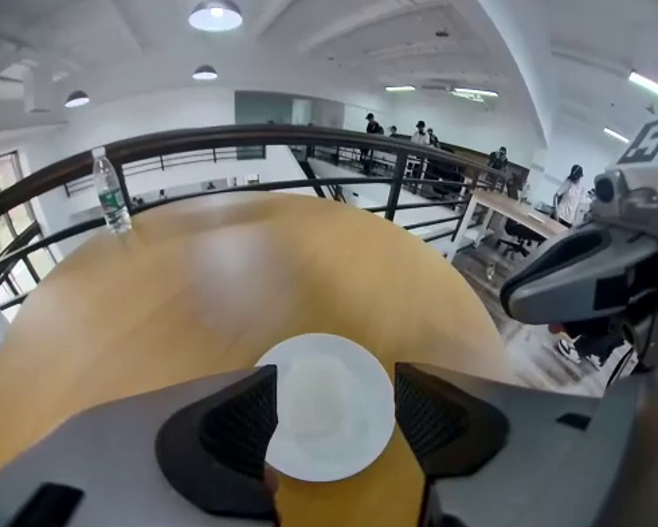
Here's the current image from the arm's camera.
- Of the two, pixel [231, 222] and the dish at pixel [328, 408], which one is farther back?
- Pixel [231, 222].
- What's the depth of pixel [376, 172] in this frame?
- ~4895 millimeters.
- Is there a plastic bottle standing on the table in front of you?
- Yes, near the railing on the left.
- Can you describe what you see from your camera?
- I see a white plate between my gripper's dark jaws at a rounded wooden table, with a plastic bottle near a dark railing and several people in a large white-walled room beyond.
